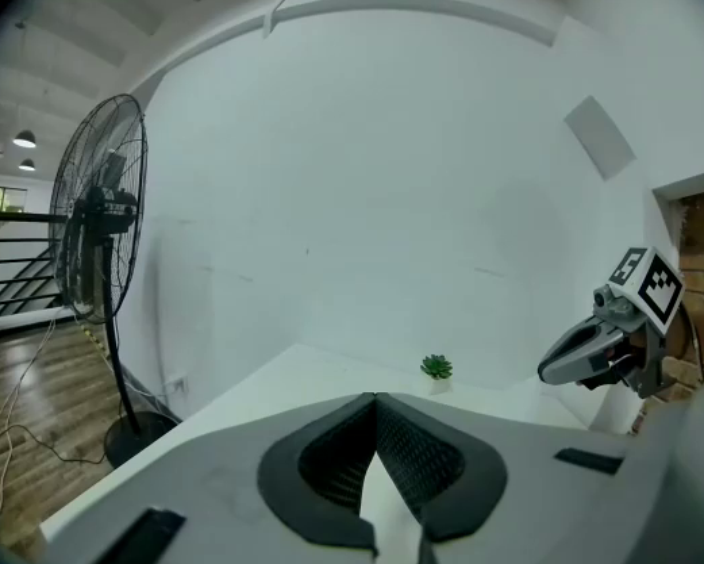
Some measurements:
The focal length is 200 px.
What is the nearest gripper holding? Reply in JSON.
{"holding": null}
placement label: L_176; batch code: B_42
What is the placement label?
The placement label is L_176.
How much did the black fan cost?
I can't tell the fan's price from the photo.
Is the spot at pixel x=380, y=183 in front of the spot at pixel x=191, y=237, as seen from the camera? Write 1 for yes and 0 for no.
1
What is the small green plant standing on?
The small green plant is standing on a white table.
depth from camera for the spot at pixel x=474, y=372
about 44.7 centimetres
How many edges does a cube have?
A cube has 12 edges.
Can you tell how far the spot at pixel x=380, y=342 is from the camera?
about 50.2 centimetres
